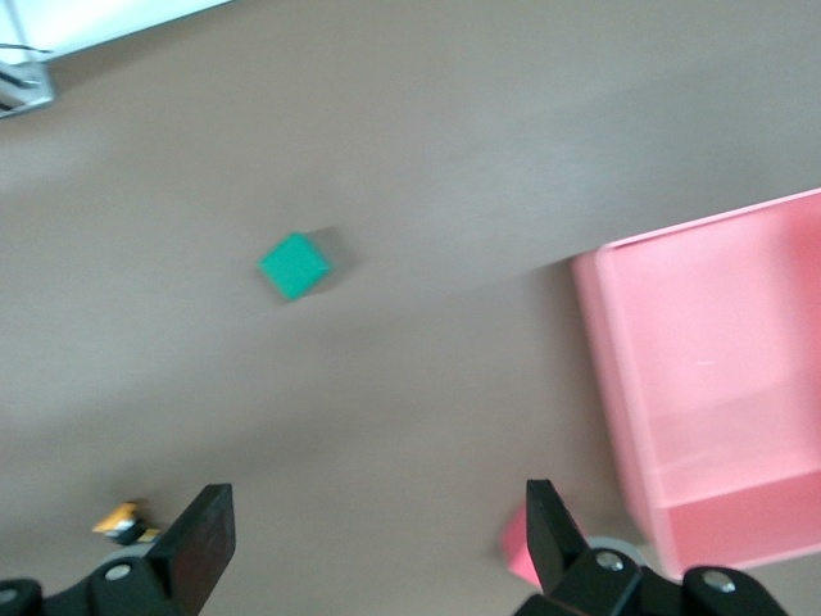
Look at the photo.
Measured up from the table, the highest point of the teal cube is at 5.2 centimetres.
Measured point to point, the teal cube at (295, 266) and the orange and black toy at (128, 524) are 34.1 centimetres apart.
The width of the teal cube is 5.4 centimetres.
